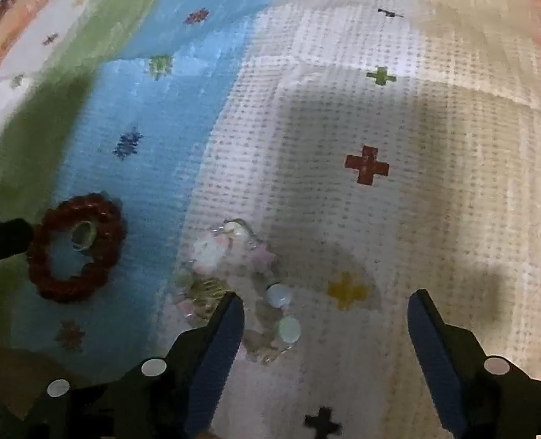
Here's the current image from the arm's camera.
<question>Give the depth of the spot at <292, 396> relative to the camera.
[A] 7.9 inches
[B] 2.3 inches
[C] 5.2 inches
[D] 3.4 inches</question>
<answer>C</answer>
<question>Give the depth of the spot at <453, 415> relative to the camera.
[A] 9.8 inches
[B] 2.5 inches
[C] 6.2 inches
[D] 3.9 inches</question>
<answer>B</answer>
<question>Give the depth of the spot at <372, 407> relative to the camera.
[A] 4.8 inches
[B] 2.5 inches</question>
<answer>A</answer>
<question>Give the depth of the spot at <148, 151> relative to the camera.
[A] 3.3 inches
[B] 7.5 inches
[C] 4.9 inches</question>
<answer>B</answer>
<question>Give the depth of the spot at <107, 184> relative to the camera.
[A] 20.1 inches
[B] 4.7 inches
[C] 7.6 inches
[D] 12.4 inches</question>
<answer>C</answer>
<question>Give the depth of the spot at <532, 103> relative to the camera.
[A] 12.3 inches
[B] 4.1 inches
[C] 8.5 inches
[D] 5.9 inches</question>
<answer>D</answer>
